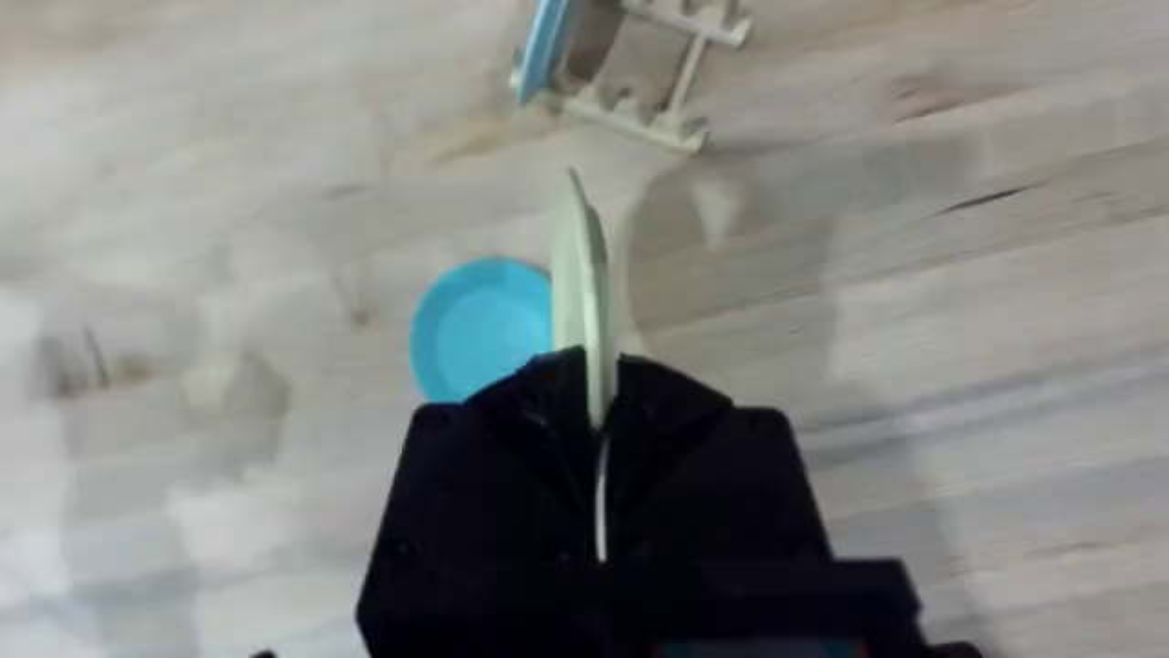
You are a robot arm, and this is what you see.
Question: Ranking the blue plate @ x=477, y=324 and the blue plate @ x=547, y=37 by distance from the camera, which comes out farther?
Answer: The blue plate @ x=477, y=324 is further away.

